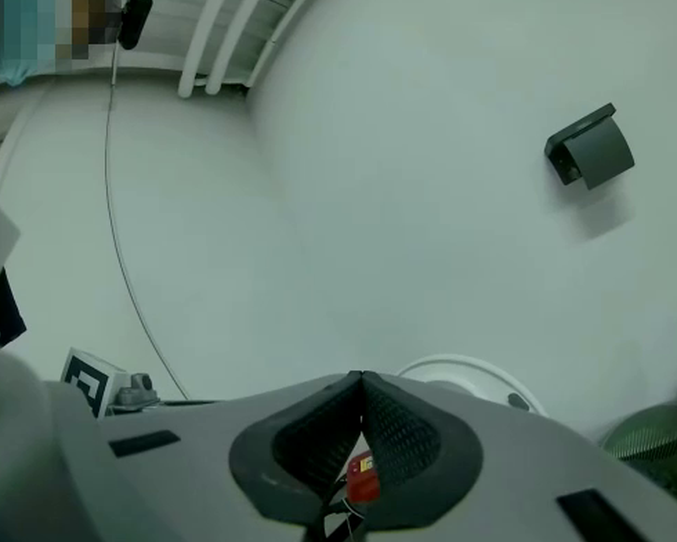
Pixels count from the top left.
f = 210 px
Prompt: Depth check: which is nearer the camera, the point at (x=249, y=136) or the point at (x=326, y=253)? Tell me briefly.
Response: Looks like the point at (x=326, y=253).

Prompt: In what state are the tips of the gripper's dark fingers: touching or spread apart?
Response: The tips of the dark fingers are touching.

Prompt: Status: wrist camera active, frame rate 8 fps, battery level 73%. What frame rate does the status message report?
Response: 8 fps

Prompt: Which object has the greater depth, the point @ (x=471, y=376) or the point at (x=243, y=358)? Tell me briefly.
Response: That's the point at (x=243, y=358).

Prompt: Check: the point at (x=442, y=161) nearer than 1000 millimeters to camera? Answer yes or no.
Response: Yes.

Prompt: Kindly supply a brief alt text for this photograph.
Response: Upward view from a gripper with dark fingers toward pale walls, a wall-mounted dark fixture and overhead white pipes.

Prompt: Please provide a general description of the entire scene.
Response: The view looks upward past a grey gripper with dark, textured fingers toward plain pale walls and a ceiling with white pipes. A dark fixture is mounted on the right-hand wall, and a thin cable hangs down on the left. A box with a black-and-white square marker, a round white object and a red item are partly visible near the bottom.

